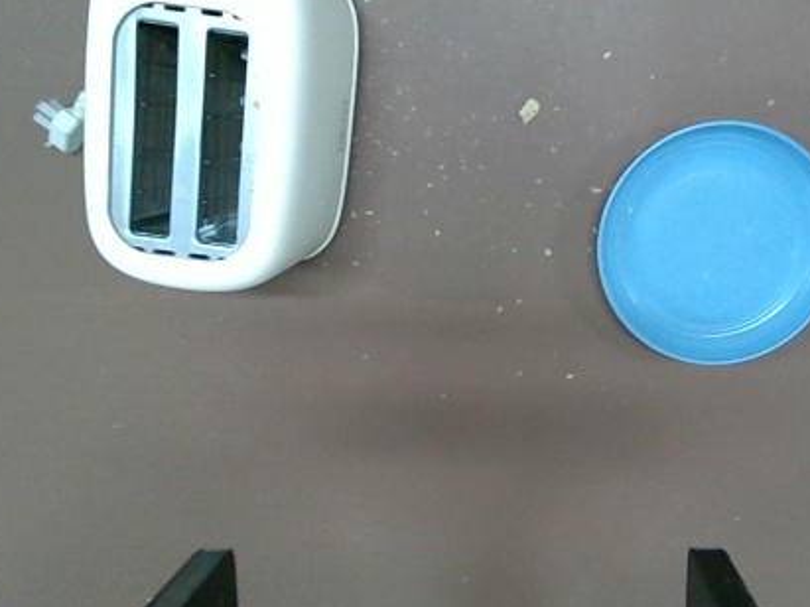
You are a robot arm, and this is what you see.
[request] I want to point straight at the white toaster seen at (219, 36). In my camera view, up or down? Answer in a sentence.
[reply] In image space, the end effector points at the white toaster after moving up.
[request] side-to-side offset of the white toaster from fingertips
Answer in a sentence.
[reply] The side offset from the fingertips to the white toaster works out to 16.7 cm to the left.
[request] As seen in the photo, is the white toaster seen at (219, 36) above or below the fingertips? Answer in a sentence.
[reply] In the photo, the white toaster seen at (219, 36) is above the fingertips.
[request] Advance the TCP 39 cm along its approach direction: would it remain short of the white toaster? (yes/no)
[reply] no
